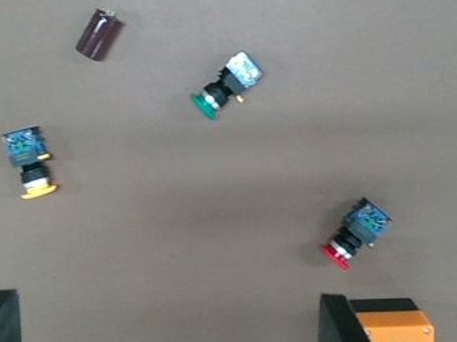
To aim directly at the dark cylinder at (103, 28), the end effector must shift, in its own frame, up.
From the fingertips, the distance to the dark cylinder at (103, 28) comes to 429mm.
